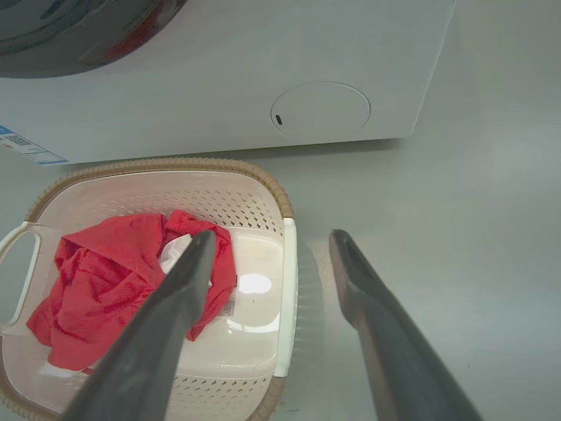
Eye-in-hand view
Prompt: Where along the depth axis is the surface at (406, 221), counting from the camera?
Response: Roughly 33.5 centimeters

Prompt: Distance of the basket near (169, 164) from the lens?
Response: Roughly 28.8 centimeters

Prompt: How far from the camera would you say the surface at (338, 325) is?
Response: Roughly 31.6 centimeters

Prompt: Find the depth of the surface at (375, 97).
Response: Roughly 30.0 centimeters

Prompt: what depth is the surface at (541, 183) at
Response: Roughly 30.9 centimeters

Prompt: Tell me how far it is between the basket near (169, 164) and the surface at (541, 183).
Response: Roughly 39.3 centimeters

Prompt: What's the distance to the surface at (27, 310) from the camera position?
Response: Roughly 28.8 centimeters

